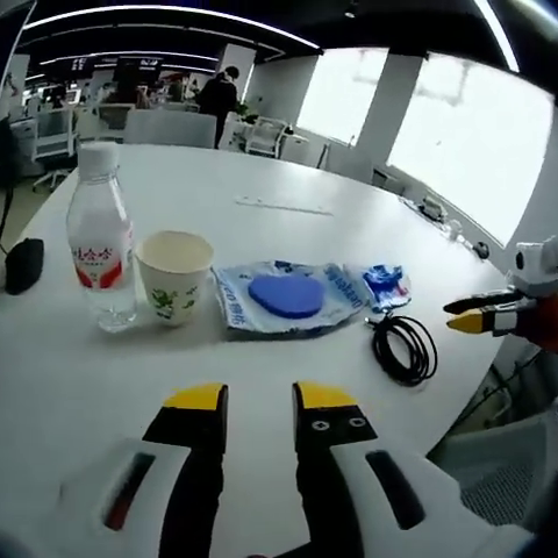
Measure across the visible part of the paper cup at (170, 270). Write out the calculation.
Actual size ≈ 9.0 cm
Edges: (158, 318), (180, 232)
Apparent size = √((180 - 158)² + (318 - 232)²) = 89 px
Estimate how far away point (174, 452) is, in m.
0.062
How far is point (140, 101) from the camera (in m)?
2.054
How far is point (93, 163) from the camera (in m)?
0.124
